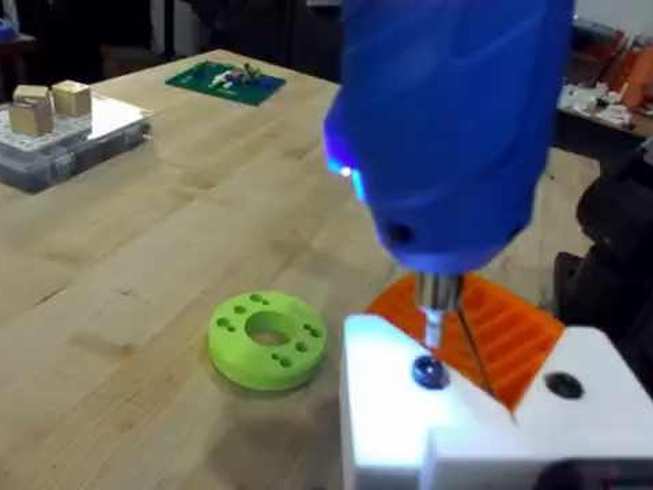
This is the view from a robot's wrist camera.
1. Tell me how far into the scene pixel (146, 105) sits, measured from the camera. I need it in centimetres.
70.0 cm or so.
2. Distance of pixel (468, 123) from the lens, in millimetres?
Looks like 93 mm.
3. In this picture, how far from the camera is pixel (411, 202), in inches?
About 4.3 in.
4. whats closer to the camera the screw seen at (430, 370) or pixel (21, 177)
The screw seen at (430, 370) sits closer.
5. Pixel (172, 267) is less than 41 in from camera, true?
Yes
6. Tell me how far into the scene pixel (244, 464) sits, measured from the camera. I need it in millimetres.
About 300 mm from the camera.
